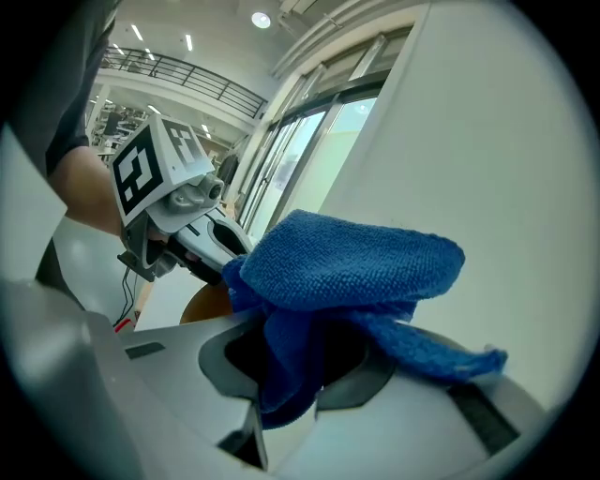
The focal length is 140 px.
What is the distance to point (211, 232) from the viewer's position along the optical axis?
126mm

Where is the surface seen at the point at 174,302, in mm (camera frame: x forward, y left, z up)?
(342, 400, -213)

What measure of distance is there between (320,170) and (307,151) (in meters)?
0.342

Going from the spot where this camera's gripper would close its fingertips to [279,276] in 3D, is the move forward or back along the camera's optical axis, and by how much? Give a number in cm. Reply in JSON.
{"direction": "back", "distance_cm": 3.7}

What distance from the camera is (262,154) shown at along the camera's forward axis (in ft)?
9.848

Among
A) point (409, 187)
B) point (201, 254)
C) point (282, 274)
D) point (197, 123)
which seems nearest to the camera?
point (282, 274)

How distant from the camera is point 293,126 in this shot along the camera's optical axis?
2082mm

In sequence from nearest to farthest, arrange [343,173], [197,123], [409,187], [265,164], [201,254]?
[201,254] → [409,187] → [343,173] → [265,164] → [197,123]

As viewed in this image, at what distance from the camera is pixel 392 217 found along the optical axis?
450 millimetres

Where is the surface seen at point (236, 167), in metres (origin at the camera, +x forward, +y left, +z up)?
(3.601, 1.779, 1.962)

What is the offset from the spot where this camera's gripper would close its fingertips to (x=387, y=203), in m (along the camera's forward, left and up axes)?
(0.366, -0.338, 0.174)

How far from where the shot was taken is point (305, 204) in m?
1.452

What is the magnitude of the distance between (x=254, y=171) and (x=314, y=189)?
2.447 m

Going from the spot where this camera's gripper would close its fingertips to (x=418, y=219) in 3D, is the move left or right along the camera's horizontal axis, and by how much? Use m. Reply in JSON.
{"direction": "right", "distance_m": 0.397}

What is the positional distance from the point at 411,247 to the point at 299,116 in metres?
2.784

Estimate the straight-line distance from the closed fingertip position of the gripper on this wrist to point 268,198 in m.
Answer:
2.109

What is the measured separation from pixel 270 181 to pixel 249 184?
1212 millimetres

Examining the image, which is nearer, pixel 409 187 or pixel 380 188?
pixel 409 187

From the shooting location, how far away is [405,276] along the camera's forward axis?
0.056 m

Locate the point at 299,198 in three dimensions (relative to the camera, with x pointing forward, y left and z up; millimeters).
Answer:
(1555, -3, 426)

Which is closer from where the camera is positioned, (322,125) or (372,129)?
(372,129)

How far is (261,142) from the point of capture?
11.229 ft

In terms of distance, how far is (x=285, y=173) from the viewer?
184.6cm

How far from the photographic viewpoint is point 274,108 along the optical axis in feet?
10.043

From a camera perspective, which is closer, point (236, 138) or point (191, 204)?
point (191, 204)

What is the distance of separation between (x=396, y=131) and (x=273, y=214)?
1.473 metres

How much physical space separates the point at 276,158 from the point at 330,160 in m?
1.244
